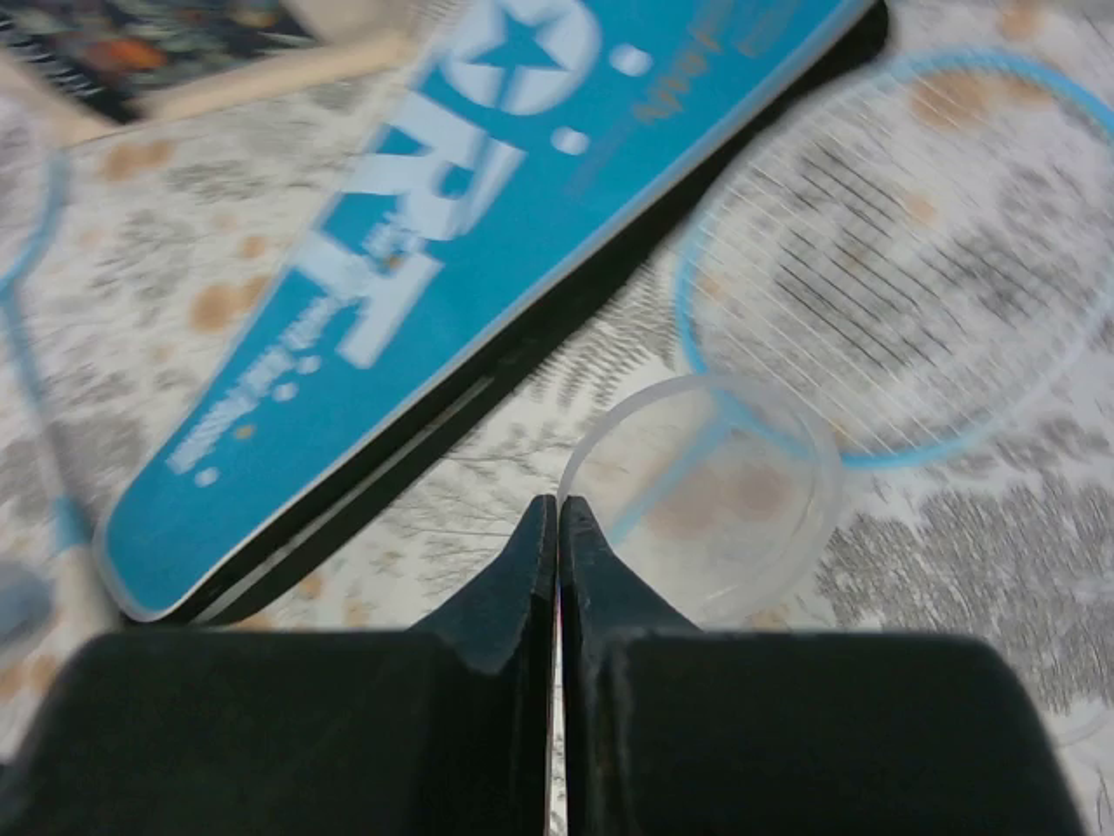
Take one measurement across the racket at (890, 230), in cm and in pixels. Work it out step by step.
True span: about 19.7 cm
Opposite edges: (757, 146), (1079, 349)
Span in the image = sqrt((1079 - 757)^2 + (349 - 146)^2) = 381 px
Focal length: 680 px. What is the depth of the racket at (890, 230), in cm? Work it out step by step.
Distance = focal length * true span / span in the image = 680 * 19.7 / 381 = 35.2 cm
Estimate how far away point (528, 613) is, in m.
0.084
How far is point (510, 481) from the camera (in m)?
0.404
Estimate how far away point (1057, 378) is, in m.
0.330
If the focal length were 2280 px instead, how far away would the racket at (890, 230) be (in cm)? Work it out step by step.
Distance = focal length * true span / span in the image = 2280 * 19.7 / 381 = 117.9 cm
